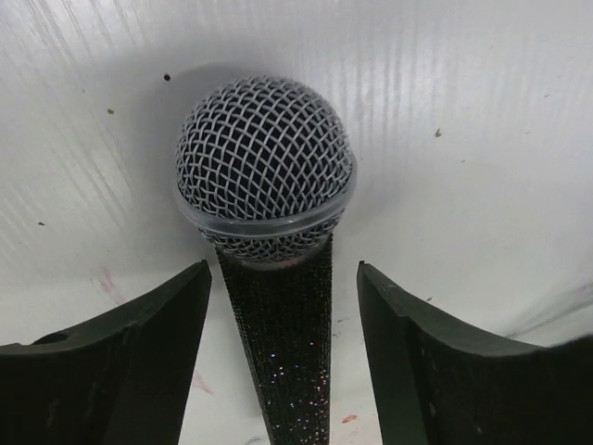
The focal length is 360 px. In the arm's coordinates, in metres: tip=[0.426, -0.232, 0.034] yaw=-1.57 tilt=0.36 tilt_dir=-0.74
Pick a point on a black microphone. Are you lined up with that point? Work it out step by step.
Black microphone: at (266, 162)
Going straight down, the gripper lands at: (283, 272)
Offset right in the picture: about -0.008 m
Offset up in the picture: about 0.062 m
Picture right, in the arm's axes = (cos(yaw), sin(yaw)) = (cos(-1.57), sin(-1.57)) = (0.001, -1.000)
Picture up, in the arm's axes = (-sin(yaw), cos(yaw)) = (1.000, 0.001)
Move = offset right * picture right + offset up * picture up = -0.008 * (0.001, -1.000) + 0.062 * (1.000, 0.001) = (0.062, 0.008) m
Target = tip + move = (0.426, -0.232) + (0.062, 0.008) = (0.488, -0.224) m
Length of the move = sqrt(0.062^2 + 0.008^2) = 0.063 m
Lined up (within 0.02 m)? 0.063 >= 0.02, so no
